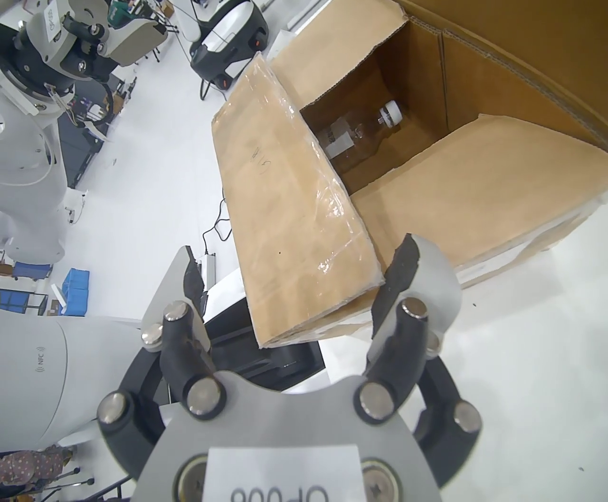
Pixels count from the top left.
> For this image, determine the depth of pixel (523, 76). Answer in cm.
11
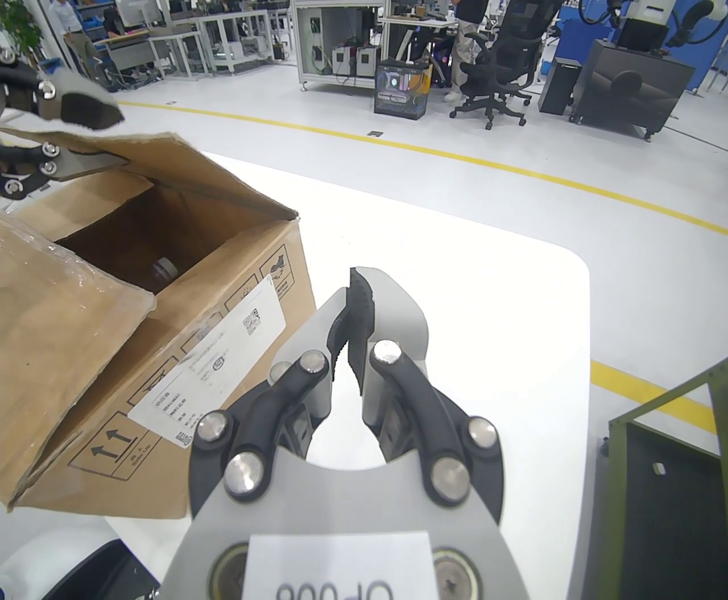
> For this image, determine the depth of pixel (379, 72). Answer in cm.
250
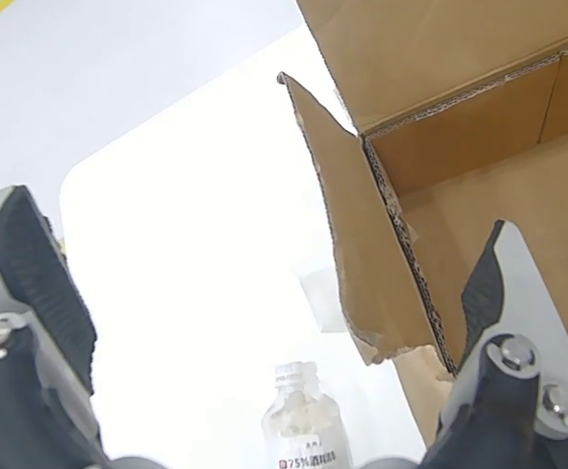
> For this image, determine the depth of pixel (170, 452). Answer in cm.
51
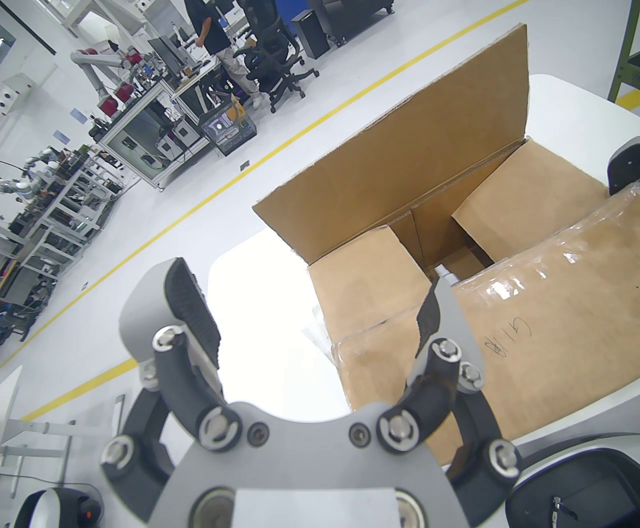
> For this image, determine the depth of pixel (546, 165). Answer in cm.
24
